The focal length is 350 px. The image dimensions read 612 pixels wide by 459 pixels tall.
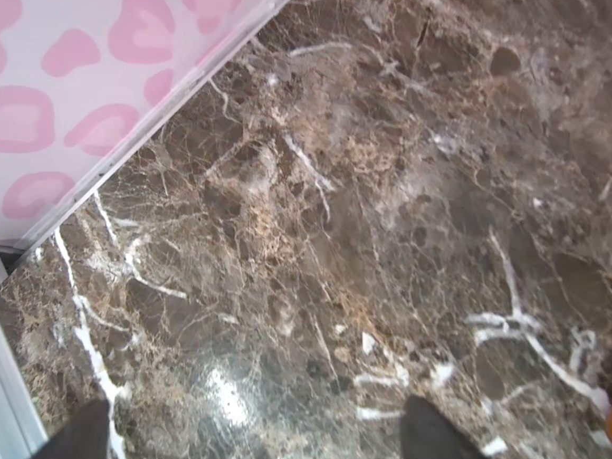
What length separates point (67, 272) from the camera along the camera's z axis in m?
0.245

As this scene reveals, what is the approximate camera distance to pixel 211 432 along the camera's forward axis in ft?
0.715

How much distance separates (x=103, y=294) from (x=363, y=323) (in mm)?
180

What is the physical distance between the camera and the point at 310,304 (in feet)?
0.726

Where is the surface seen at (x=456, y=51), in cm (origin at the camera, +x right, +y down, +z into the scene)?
(9.0, -10.3, 23.1)

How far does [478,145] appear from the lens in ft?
0.727

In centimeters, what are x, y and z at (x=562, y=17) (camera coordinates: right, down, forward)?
(14.6, -11.6, 22.5)

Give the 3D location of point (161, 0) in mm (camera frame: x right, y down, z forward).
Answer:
(-105, -155, 239)

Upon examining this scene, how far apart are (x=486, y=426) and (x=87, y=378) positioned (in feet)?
0.808

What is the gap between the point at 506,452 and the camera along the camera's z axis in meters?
0.201

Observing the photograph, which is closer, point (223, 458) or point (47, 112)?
point (223, 458)

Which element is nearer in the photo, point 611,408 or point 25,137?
point 611,408

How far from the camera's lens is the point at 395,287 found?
8.54 inches

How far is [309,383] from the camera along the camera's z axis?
0.707 ft

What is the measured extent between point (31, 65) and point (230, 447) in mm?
264

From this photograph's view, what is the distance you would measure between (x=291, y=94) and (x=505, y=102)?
0.127 m

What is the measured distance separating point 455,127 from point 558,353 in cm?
12.4

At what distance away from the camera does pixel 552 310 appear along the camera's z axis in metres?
0.207

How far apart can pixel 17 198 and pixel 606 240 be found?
0.405 meters

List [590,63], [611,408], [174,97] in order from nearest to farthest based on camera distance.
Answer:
[611,408] → [590,63] → [174,97]

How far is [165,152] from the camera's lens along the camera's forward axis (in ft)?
0.813

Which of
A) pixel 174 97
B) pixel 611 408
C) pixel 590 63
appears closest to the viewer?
pixel 611 408
